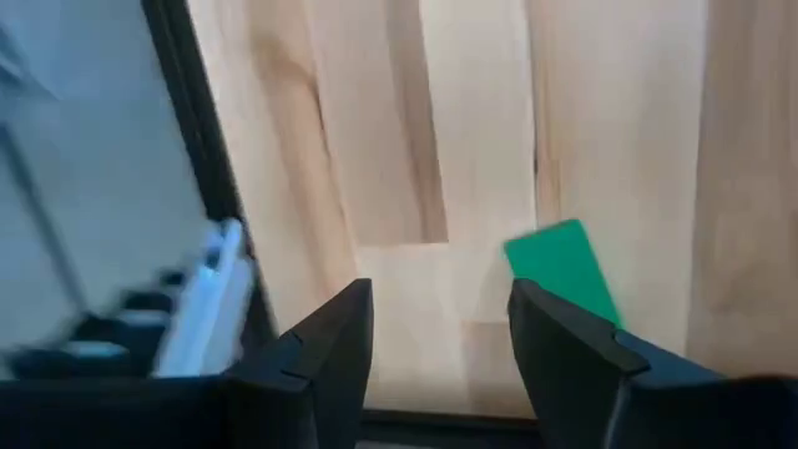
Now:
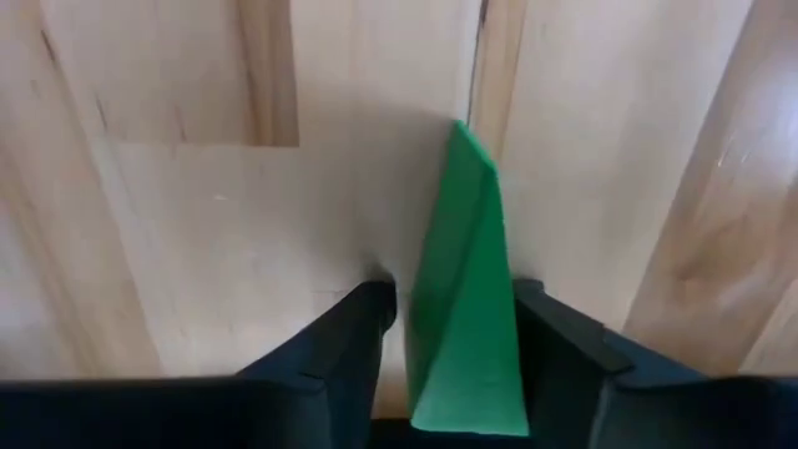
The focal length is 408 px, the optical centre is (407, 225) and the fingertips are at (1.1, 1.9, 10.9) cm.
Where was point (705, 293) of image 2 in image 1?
[741, 322]
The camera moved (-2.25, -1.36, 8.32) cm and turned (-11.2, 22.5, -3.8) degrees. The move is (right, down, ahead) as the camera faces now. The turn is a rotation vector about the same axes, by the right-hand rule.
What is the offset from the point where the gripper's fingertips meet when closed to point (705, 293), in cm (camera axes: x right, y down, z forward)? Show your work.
Same point in image 1: (741, 322)
Lens distortion: small
With the camera's turn undone = (741, 322) rotated by (11.2, -22.5, 3.8) degrees = (522, 242)
Disparity in x = 522 − 705 = -183 px
Pixels from centre = 522 − 407 = 115 px
Depth = (focal length × move right − pixels from centre × move ahead) ÷ disparity = (408 × (-2.25) − 115 × 8.32) ÷ (-183) = (-918 − 956.8) ÷ (-183) = -1874.8 ÷ (-183) = 10.2 cm
Right of the camera = (x − centre x) × depth ÷ focal length = (705 − 407) × 10.2 ÷ 408 = 7.5 cm
Down from the camera = (y − centre y) × depth ÷ focal length = (293 − 225) × 10.2 ÷ 408 = 1.7 cm
From the fingertips = (right, down, depth) − fingertips = (7.5, 1.7, 10.2) − (1.1, 1.9, 10.9) = (6.4, -0.2, -0.7) cm
If I closed now, would that point be between the fingertips? no
